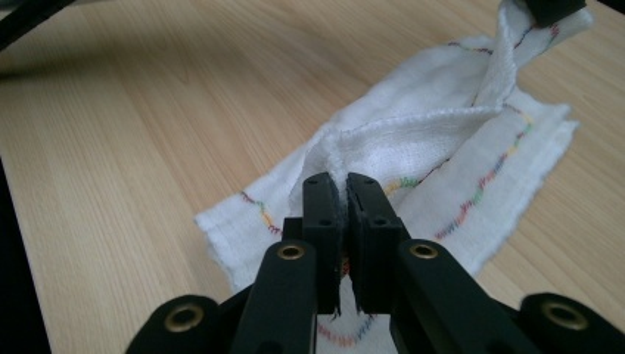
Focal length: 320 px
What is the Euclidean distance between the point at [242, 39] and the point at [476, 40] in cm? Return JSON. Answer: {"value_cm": 21.6}
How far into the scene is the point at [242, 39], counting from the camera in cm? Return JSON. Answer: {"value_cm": 28.7}
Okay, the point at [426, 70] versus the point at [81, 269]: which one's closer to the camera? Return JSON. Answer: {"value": "point at [81, 269]"}
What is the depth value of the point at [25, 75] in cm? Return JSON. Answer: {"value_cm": 24.1}
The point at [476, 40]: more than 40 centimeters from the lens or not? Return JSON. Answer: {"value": false}
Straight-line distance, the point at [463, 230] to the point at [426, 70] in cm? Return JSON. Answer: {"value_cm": 13.7}
